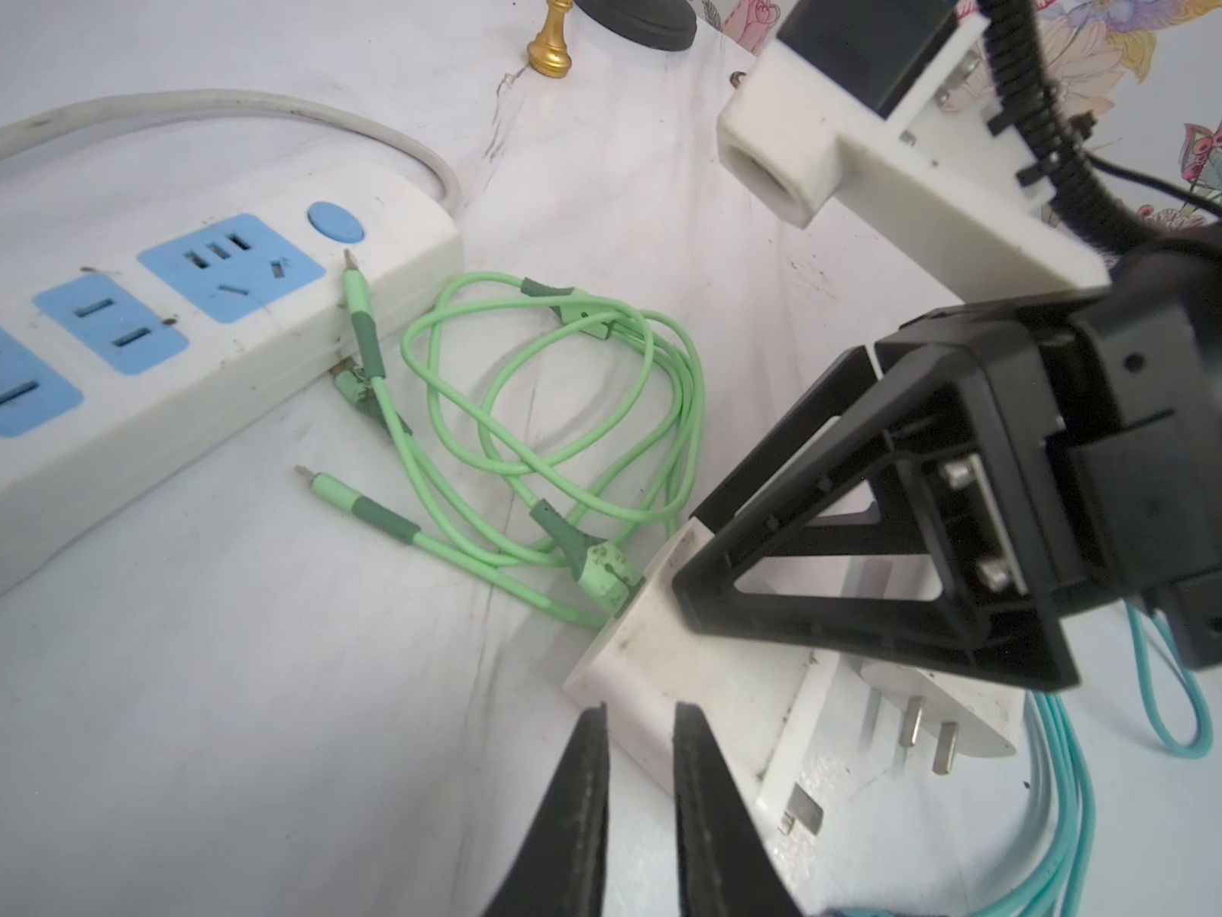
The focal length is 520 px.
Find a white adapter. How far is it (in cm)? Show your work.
Location: (756, 685)
Endpoints: (630, 605), (800, 768)
Size in the image = √((800 − 630)² + (768 − 605)²) = 236 px
True size ≈ 5.6 cm
Distance = focal length × true size ÷ size in the image = 520 × 5.6 ÷ 236 = 12.3 cm
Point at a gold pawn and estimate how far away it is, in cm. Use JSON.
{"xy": [547, 49], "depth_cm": 32.6}
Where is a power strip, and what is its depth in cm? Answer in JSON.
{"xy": [89, 374], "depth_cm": 12.3}
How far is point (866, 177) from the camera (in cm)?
11.1
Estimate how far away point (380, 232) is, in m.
0.176
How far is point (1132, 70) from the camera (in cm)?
42.5
